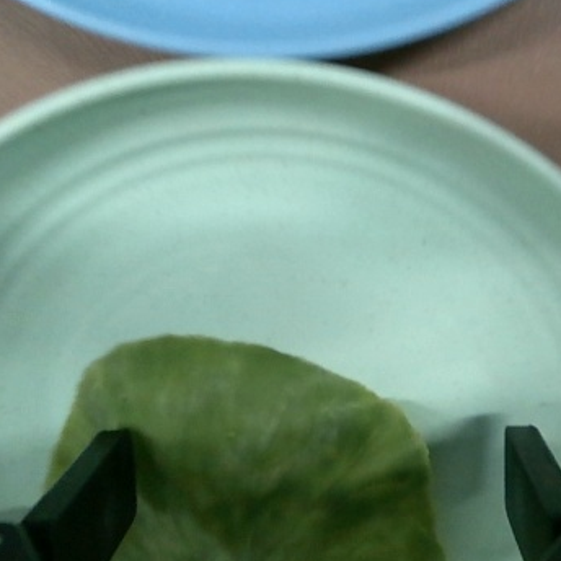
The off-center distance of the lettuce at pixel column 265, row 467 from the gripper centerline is 1.1 cm left.
